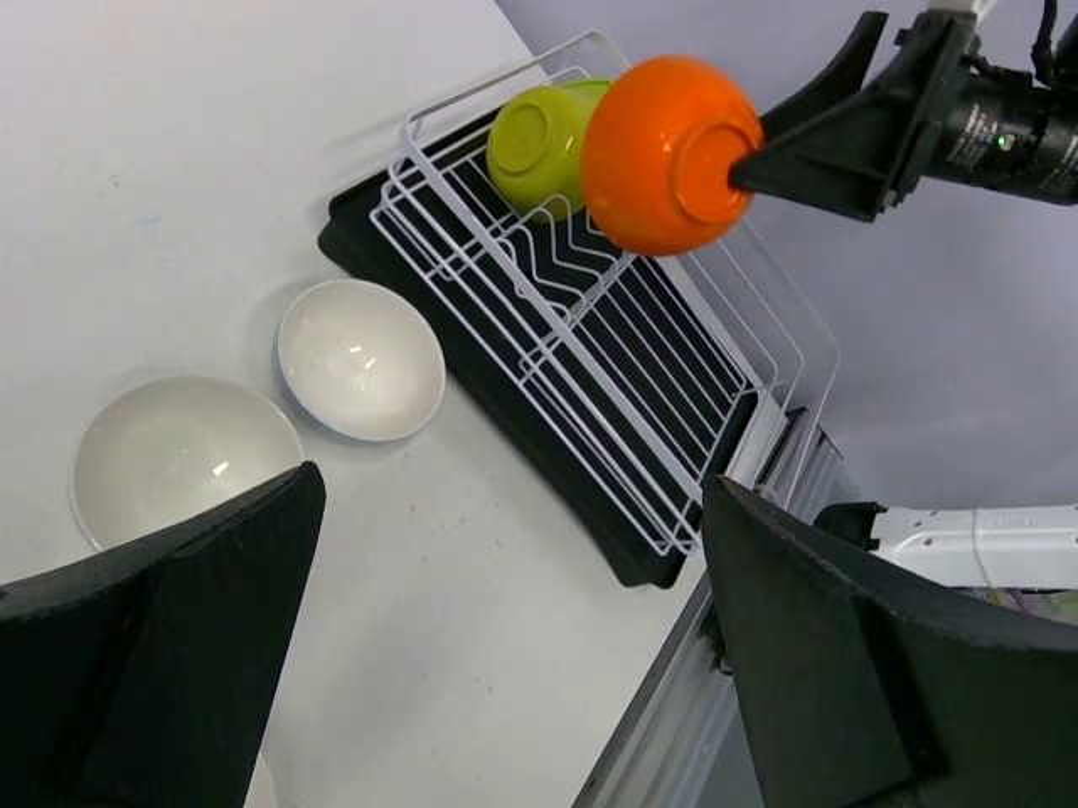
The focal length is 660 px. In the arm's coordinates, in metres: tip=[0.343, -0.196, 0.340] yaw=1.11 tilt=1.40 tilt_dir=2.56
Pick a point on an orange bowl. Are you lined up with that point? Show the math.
Orange bowl: pixel (671, 125)
Going straight down, the gripper lands at: (211, 640)
Offset right in the picture: about 0.118 m
Offset up in the picture: about 0.243 m
Picture right, in the arm's axes = (cos(yaw), sin(yaw)) = (cos(1.11), sin(1.11)) = (0.445, 0.896)
Picture up, in the arm's axes = (-sin(yaw), cos(yaw)) = (-0.896, 0.445)
Move = offset right * picture right + offset up * picture up = 0.118 * (0.445, 0.896) + 0.243 * (-0.896, 0.445) = (-0.165, 0.214) m
Target = tip + move = (0.343, -0.196) + (-0.165, 0.214) = (0.178, 0.018) m
Length of the move = sqrt((-0.165)^2 + 0.214^2) = 0.270 m
Lined up (within 0.02 m)? 0.270 >= 0.02, so no
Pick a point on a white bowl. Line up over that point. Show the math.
White bowl: pixel (361, 361)
Going straight down, the gripper lands at: (211, 640)
Offset right in the picture: about 0.053 m
Offset up in the picture: about 0.197 m
Picture right, in the arm's axes = (cos(yaw), sin(yaw)) = (cos(1.11), sin(1.11)) = (0.445, 0.896)
Picture up, in the arm's axes = (-sin(yaw), cos(yaw)) = (-0.896, 0.445)
Move = offset right * picture right + offset up * picture up = 0.053 * (0.445, 0.896) + 0.197 * (-0.896, 0.445) = (-0.153, 0.135) m
Target = tip + move = (0.343, -0.196) + (-0.153, 0.135) = (0.190, -0.061) m
Length of the move = sqrt((-0.153)^2 + 0.135^2) = 0.204 m
Already lined up (within 0.02 m)? 0.204 >= 0.02, so no
